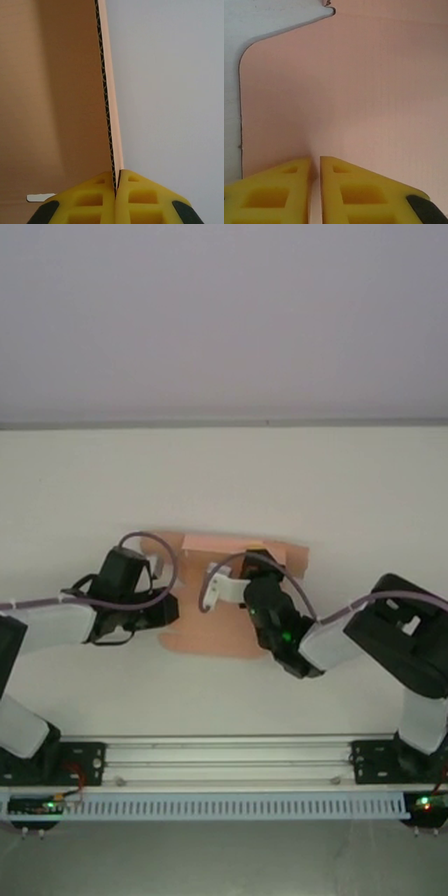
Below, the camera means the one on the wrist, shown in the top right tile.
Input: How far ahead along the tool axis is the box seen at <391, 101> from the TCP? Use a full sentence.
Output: Moving straight along its axis, the tool tip reaches the level of the box seen at <391, 101> after 33 millimetres.
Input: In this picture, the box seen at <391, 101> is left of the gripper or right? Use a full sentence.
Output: To center on the box seen at <391, 101>, the arm must translate right.
